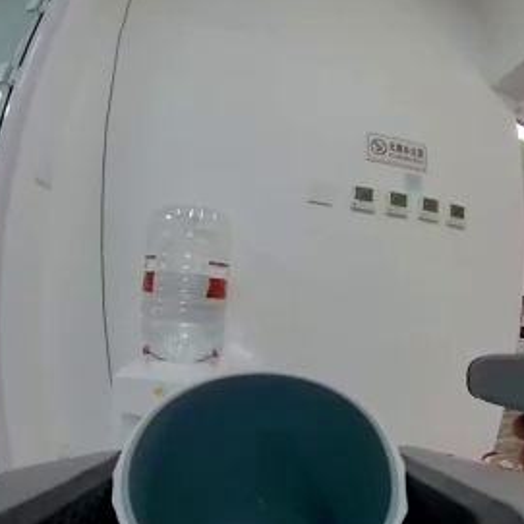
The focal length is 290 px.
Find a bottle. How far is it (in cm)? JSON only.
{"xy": [188, 238], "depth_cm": 75.8}
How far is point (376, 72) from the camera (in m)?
0.974
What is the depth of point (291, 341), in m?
1.016
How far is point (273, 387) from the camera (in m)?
0.099
